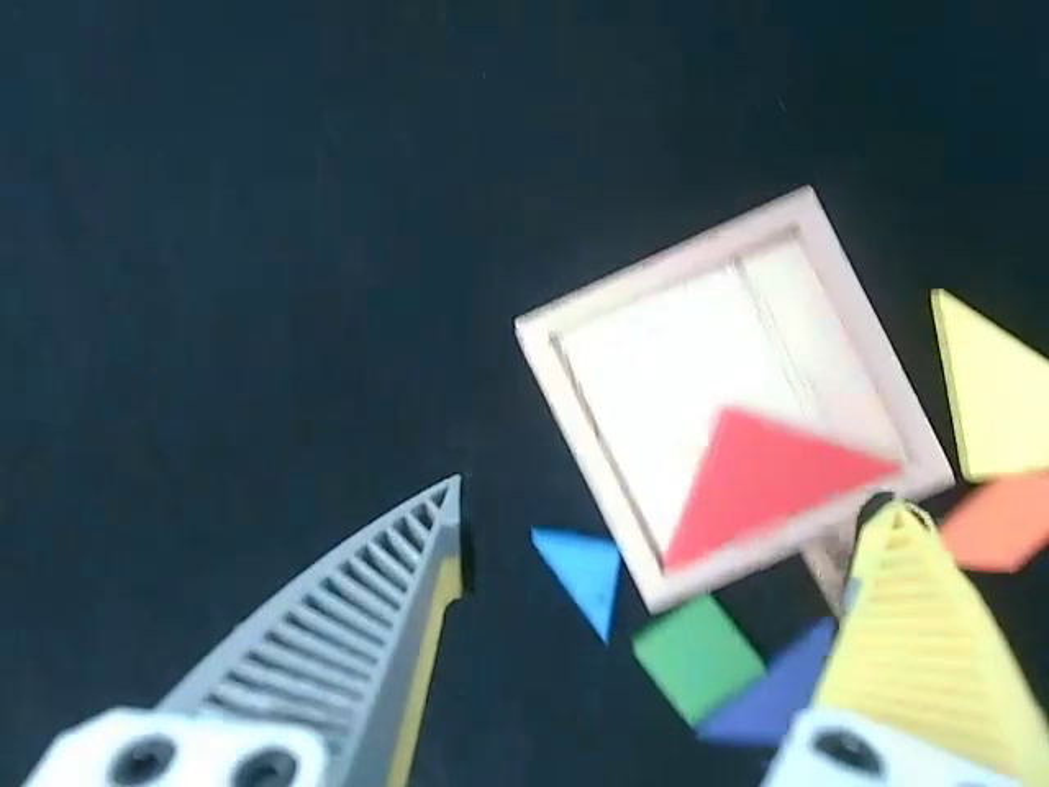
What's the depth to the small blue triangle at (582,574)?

Roughly 281 millimeters from the viewpoint.

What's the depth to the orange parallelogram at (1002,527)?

Roughly 274 millimeters from the viewpoint.

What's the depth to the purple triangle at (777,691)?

Roughly 276 millimeters from the viewpoint.

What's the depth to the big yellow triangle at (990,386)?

Roughly 275 millimeters from the viewpoint.

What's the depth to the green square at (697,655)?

Roughly 275 millimeters from the viewpoint.

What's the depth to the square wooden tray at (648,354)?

Roughly 283 millimeters from the viewpoint.

